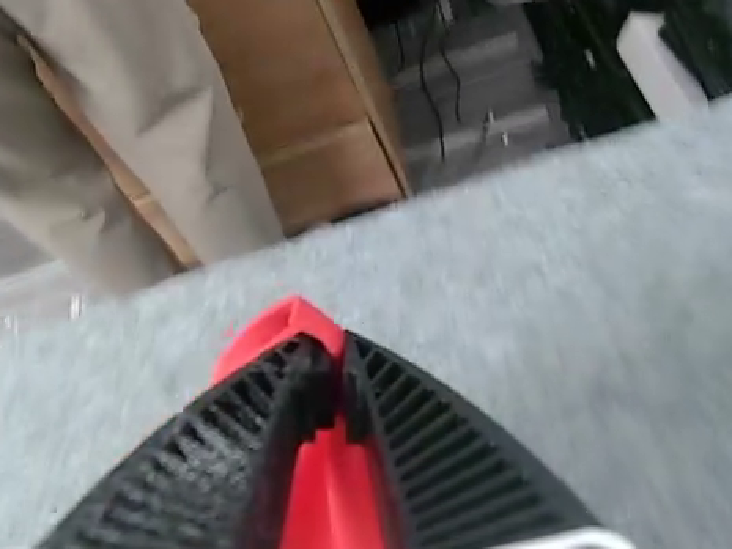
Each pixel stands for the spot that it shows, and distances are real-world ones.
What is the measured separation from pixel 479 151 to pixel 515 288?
3.211 feet

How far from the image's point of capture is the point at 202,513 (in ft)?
0.295

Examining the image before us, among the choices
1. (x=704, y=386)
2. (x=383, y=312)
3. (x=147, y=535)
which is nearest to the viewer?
(x=147, y=535)

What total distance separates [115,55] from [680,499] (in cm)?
62.2

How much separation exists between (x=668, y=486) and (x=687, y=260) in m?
0.100

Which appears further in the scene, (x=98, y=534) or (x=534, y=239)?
(x=534, y=239)

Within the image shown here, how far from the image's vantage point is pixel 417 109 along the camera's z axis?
1416 mm

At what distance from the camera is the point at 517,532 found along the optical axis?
0.086m

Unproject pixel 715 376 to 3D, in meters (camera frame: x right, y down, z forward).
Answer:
(0.146, 0.043, 0.302)

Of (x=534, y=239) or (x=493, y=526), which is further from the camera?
(x=534, y=239)

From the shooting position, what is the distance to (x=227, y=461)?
0.099m

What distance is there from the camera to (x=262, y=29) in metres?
0.907

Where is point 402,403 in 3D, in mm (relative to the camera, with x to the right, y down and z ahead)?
(6, 20, 112)

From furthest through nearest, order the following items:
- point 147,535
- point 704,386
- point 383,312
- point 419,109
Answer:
1. point 419,109
2. point 383,312
3. point 704,386
4. point 147,535

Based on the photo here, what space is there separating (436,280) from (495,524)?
301 mm

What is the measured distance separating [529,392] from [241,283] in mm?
197

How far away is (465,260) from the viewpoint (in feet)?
1.255

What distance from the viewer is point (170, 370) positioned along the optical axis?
1.440 ft

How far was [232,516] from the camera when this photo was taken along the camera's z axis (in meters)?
0.090

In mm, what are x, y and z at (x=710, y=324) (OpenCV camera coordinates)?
(149, 22, 311)

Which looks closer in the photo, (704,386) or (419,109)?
(704,386)

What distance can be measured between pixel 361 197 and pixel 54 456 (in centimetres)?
79.8

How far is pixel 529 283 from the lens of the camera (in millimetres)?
359
